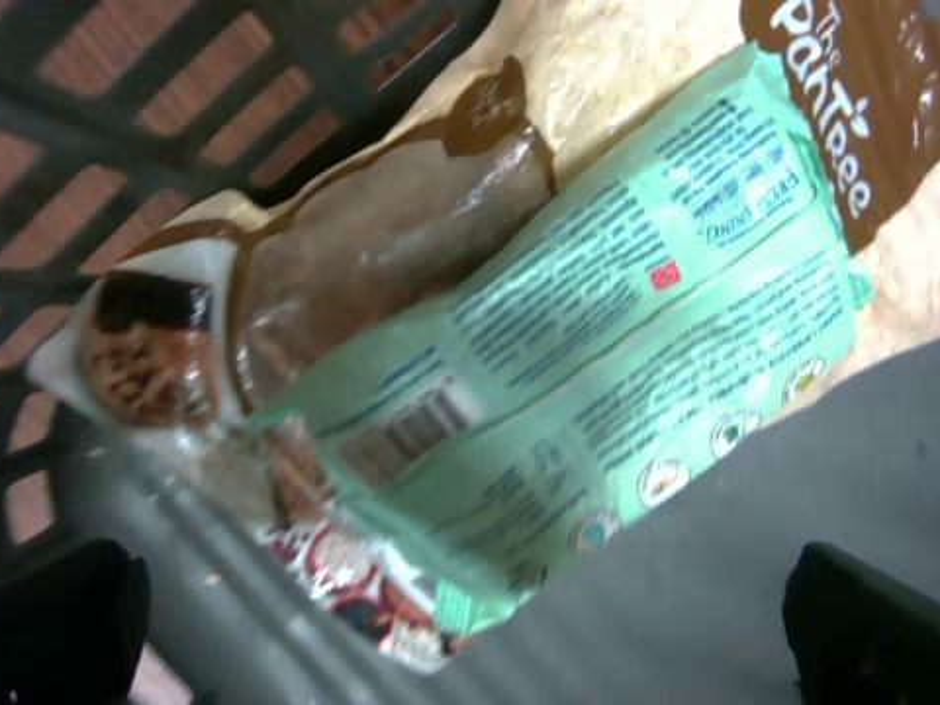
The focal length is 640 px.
| max dimension of the teal packet | 4.6 in |
